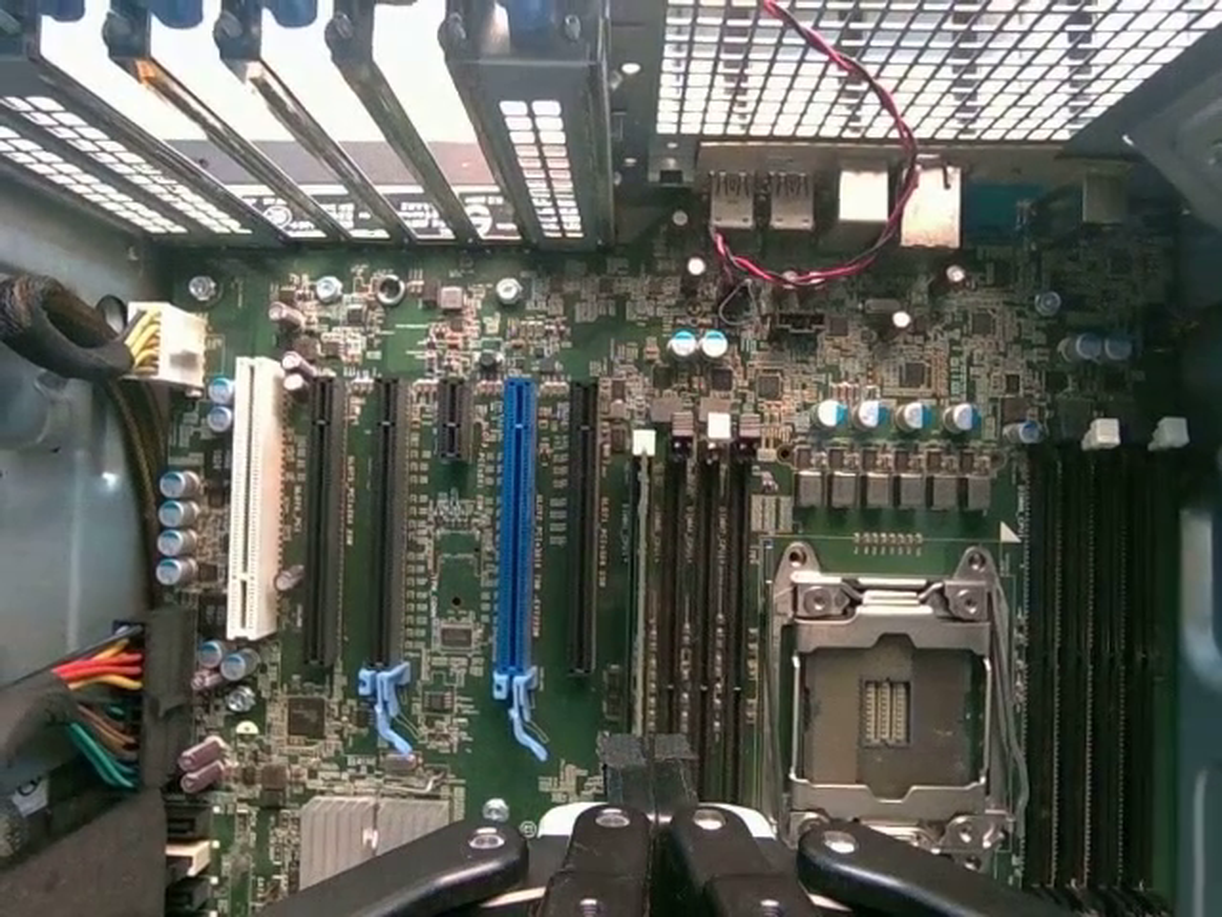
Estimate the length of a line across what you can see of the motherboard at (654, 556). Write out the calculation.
Physical span ≈ 27.3 cm
Endpoints: (163, 582), (1029, 537)
Span in pixels = √((1029 - 163)² + (582 - 537)²) = 867 px
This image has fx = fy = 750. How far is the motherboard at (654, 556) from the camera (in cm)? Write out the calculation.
Depth = focal length × physical span / span in pixels = 750 × 27.3 / 867 = 23.6 cm
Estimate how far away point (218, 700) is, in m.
0.24
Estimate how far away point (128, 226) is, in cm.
22.4
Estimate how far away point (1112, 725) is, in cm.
23.2
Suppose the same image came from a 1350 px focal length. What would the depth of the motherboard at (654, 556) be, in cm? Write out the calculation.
Depth = focal length × physical span / span in pixels = 1350 × 27.3 / 867 = 42.5 cm
